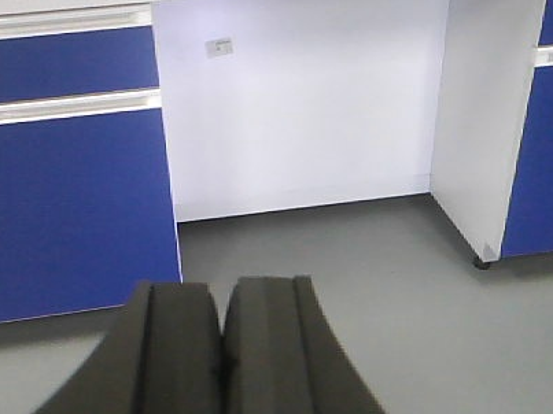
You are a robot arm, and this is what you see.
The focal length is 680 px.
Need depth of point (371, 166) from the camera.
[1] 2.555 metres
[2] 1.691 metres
[2]

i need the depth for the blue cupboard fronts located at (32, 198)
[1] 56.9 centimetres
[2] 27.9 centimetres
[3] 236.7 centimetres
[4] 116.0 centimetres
[4]

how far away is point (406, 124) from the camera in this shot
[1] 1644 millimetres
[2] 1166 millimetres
[1]

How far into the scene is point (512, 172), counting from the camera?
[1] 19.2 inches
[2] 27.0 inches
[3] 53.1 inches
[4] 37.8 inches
[3]

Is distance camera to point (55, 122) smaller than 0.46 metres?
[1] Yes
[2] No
[2]

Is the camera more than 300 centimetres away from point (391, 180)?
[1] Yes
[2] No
[2]

